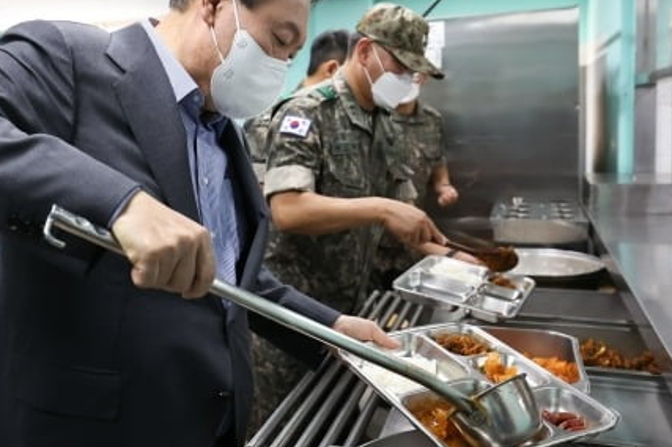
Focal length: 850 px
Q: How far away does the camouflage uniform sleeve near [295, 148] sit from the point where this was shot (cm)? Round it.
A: 165
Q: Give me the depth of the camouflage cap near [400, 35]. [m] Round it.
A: 1.77
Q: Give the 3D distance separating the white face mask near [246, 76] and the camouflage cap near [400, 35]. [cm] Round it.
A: 73
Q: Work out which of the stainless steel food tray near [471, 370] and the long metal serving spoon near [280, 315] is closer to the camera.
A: long metal serving spoon
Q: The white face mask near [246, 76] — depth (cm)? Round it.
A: 112
